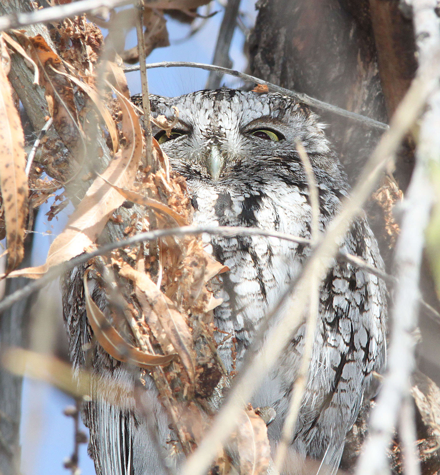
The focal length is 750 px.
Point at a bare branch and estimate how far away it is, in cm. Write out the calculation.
Position in the image: (272, 88)
Opposite edges: (127, 67), (388, 126)
Span in pixels = √((388 - 127)² + (126 - 67)²) = 268 px
Physical span ≈ 11.5 cm
Depth = focal length · physical span / span in pixels = 750 · 11.5 / 268 = 32.2 cm
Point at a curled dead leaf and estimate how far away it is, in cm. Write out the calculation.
Position in the image: (97, 200)
Opposite edges: (36, 278), (140, 126)
Span in pixels = √((140 - 36)² + (278 - 126)²) = 184 px
Physical span ≈ 6.5 cm
Depth = focal length · physical span / span in pixels = 750 · 6.5 / 184 = 26.5 cm
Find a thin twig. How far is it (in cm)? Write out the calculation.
Position in the image: (310, 320)
Opposite edges: (281, 469), (300, 142)
Span in pixels = √((300 - 281)² + (469 - 142)²) = 328 px
Physical span ≈ 11.2 cm
Depth = focal length · physical span / span in pixels = 750 · 11.2 / 328 = 25.6 cm
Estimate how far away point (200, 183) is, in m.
0.345
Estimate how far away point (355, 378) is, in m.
0.339
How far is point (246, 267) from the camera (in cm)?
31.7
